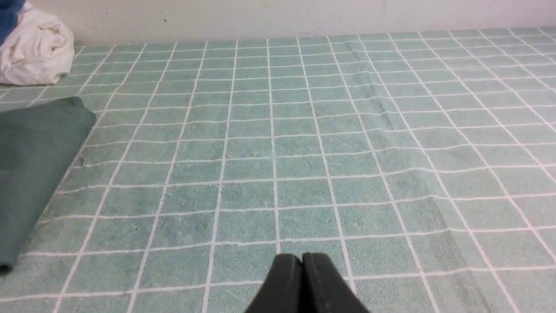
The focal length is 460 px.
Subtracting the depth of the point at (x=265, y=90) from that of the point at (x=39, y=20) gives 3.7in.
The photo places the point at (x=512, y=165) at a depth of 16.8in.
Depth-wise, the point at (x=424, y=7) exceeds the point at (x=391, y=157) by 11.8in.
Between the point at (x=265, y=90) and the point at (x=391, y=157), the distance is 8.2in.
